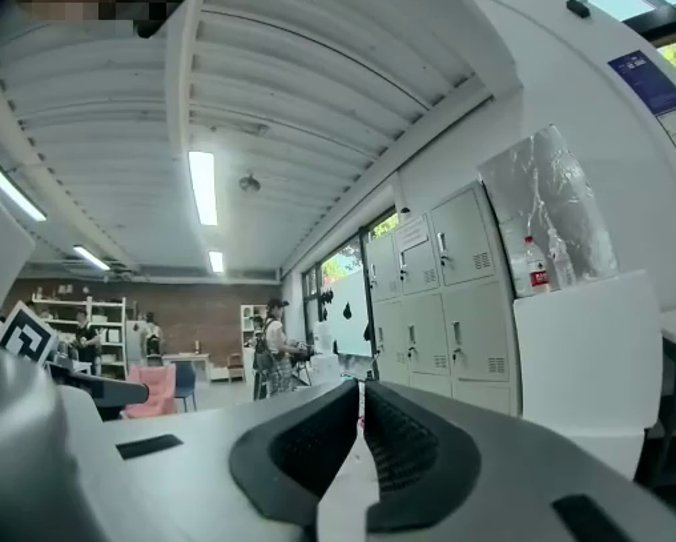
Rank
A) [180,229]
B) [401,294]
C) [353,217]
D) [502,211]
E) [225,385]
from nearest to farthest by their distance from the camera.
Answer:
[502,211], [401,294], [353,217], [180,229], [225,385]

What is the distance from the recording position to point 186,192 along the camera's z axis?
222.6 centimetres

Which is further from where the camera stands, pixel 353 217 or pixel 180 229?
pixel 180 229

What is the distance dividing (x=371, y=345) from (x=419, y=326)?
1.57 metres

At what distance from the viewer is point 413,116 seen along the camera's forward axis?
146.2 cm

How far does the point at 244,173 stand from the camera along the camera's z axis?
2087mm

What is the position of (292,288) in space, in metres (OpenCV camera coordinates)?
(-1.167, 0.434, 5.072)

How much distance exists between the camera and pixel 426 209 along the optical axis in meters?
1.03

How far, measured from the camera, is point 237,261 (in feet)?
15.91

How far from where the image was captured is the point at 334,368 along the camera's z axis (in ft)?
8.66

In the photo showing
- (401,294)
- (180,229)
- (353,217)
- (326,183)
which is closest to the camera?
(401,294)

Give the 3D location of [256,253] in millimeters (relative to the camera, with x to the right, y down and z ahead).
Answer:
(-1869, -399, 4492)

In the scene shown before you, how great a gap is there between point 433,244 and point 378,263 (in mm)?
470

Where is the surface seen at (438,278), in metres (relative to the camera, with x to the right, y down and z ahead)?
(0.510, 0.039, 0.943)

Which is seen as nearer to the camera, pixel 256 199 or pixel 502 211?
pixel 502 211

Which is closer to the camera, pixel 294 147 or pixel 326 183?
pixel 294 147

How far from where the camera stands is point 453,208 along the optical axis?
880 millimetres

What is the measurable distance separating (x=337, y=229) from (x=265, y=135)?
5.522 feet

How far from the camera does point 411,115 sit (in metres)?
1.45

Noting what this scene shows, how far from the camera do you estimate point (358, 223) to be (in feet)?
9.25

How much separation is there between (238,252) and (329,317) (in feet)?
8.05

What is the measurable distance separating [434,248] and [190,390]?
3747 millimetres

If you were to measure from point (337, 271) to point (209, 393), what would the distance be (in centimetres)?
383.7
